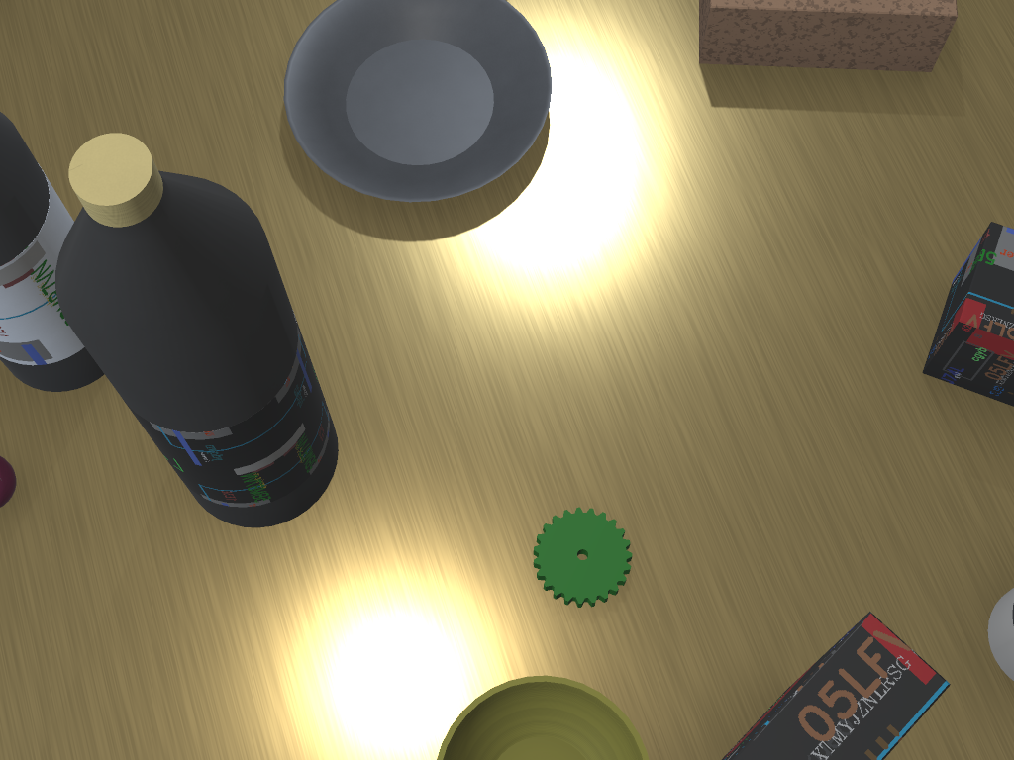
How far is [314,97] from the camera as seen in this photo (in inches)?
33.74

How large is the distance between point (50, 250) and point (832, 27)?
0.47 m

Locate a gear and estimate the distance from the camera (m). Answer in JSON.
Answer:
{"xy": [578, 572], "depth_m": 0.747}

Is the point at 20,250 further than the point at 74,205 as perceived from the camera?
No

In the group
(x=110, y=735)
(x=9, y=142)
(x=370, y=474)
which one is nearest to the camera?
(x=9, y=142)

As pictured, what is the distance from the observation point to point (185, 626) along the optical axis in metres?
0.75

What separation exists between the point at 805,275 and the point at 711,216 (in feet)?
0.22

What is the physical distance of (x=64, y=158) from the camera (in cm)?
85.8

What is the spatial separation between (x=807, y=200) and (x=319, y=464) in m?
0.34

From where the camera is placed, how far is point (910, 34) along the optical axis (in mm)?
841

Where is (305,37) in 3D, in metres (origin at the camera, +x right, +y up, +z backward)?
(-0.125, 0.214, -0.863)

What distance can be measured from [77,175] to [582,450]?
14.43 inches

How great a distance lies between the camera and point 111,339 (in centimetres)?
54.7

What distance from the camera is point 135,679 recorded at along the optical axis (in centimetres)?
73.7

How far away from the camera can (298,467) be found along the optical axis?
28.14 inches

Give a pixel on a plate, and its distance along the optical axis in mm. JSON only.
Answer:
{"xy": [417, 94], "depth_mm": 868}

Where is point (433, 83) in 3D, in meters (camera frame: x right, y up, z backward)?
(-0.046, 0.186, -0.871)

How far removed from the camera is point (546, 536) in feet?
2.48
